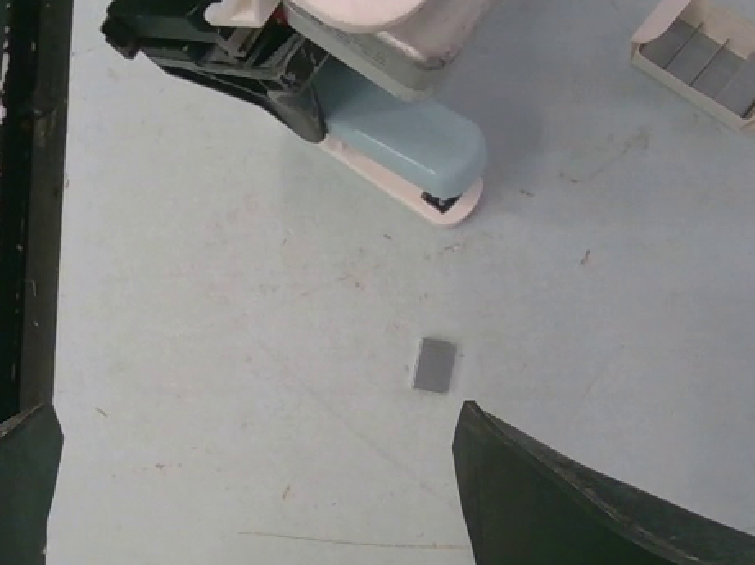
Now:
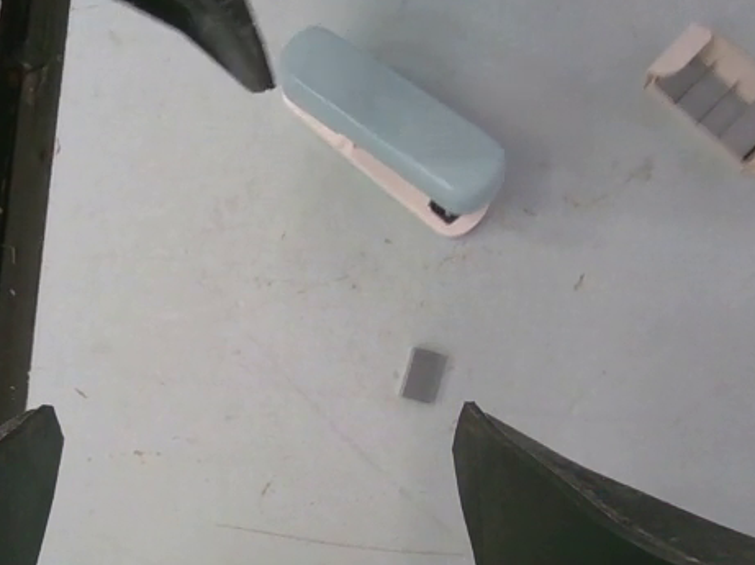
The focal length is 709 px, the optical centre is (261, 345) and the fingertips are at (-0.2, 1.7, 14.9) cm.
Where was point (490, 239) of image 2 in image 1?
[489, 225]
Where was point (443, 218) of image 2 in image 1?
[437, 208]
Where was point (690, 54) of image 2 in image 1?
[671, 19]
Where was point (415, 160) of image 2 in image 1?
[399, 151]
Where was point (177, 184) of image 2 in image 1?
[180, 203]
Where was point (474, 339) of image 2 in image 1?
[482, 325]
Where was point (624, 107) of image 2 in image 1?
[612, 78]
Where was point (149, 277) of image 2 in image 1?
[159, 295]
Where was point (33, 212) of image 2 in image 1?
[49, 245]
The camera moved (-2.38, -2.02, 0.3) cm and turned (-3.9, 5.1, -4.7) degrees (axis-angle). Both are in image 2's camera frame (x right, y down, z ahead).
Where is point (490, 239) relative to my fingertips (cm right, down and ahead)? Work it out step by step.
Same point in image 1: (489, 225)
Lens distortion: small
Corrected for the turn = (489, 225) rotated by (3.9, -5.1, 4.7) degrees = (434, 195)
Shift in x = 434 - 490 = -56 px
Pixels from centre = 434 - 261 = 173 px
Depth = (focal length · move right - pixels from centre · move ahead) / shift = (709 · (-2.38) - 173 · 0.3) / (-56) = (-1687.42 - 51.9) / (-56) = -1739.32 / (-56) = 31.1 cm
Right of the camera = (x - centre x) · depth / focal length = (490 - 261) · 31.1 / 709 = 10.0 cm
Down from the camera = (y - centre y) · depth / focal length = (239 - 345) · 31.1 / 709 = -4.6 cm
From the fingertips = (right, down, depth) - fingertips = (10.0, -4.6, 31.1) - (-0.2, 1.7, 14.9) = (10.2, -6.3, 16.2) cm
Between the fingers? no
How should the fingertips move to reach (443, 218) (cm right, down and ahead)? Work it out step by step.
Same point in image 1: (437, 208)
Lens distortion: small
Corrected for the turn = (437, 208) rotated by (3.9, -5.1, 4.7) degrees = (386, 173)
Shift in x = 386 - 443 = -57 px
Pixels from centre = 386 - 261 = 125 px
Depth = (focal length · move right - pixels from centre · move ahead) / shift = (709 · (-2.38) - 125 · 0.3) / (-57) = (-1687.42 - 37.5) / (-57) = -1724.92 / (-57) = 30.3 cm
Right of the camera = (x - centre x) · depth / focal length = (443 - 261) · 30.3 / 709 = 7.8 cm
Down from the camera = (y - centre y) · depth / focal length = (218 - 345) · 30.3 / 709 = -5.4 cm
From the fingertips = (right, down, depth) - fingertips = (7.8, -5.4, 30.3) - (-0.2, 1.7, 14.9) = (8.0, -7.1, 15.4) cm
Between the fingers? no
